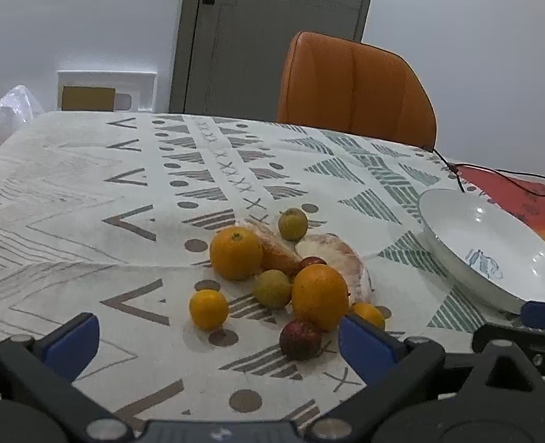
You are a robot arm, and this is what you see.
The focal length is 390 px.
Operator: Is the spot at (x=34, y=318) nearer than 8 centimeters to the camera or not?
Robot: No.
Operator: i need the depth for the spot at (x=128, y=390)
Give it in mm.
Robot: 179 millimeters.
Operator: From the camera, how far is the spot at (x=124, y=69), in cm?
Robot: 154.8 centimeters.
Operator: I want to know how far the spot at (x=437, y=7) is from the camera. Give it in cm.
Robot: 125.8 centimeters.
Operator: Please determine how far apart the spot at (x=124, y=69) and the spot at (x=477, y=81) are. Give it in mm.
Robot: 1452 millimeters.
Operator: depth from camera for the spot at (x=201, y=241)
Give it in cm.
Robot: 30.9 centimeters.
